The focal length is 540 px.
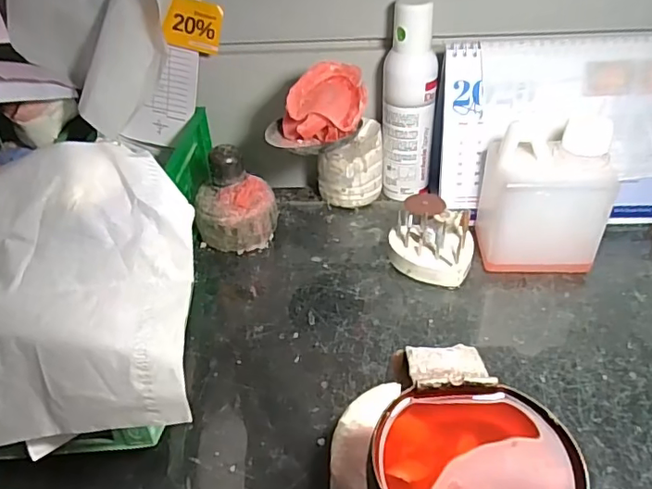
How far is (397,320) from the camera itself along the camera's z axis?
1.404 ft

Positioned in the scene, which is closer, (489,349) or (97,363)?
(97,363)

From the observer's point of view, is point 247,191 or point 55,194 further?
point 247,191

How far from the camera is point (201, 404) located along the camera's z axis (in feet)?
1.227

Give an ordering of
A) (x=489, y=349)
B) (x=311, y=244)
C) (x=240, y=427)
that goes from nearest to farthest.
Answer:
(x=240, y=427) → (x=489, y=349) → (x=311, y=244)

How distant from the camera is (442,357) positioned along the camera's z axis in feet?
0.767

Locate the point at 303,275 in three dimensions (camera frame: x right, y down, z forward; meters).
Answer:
(-0.020, 0.027, 0.474)

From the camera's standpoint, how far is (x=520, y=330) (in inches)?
16.30

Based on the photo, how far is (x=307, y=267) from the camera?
0.483 m

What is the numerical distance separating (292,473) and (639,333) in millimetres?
278

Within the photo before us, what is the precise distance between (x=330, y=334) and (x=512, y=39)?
28.9cm

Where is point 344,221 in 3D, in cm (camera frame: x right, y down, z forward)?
(1.8, -2.2, 52.8)

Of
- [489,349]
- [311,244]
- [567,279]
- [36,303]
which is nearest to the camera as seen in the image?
[36,303]

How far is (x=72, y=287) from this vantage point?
317 millimetres

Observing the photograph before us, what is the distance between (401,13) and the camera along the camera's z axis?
17.89 inches

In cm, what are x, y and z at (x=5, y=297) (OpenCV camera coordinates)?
(-18.7, 3.1, 31.4)

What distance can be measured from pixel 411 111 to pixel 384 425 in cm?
35.3

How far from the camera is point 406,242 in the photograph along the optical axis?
461 mm

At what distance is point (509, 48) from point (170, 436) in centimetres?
40.2

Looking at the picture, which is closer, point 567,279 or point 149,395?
point 149,395

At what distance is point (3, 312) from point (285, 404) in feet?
0.605

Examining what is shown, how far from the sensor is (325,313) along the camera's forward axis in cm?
43.6

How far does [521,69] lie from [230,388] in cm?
35.4
